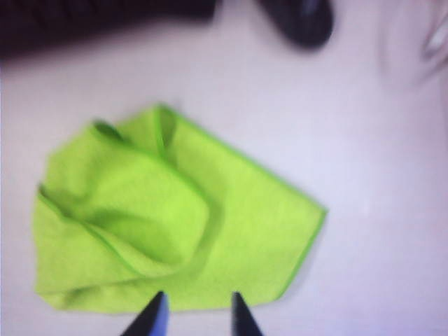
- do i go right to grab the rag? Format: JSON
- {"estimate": false}
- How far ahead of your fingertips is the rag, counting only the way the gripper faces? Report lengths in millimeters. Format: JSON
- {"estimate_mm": 143}
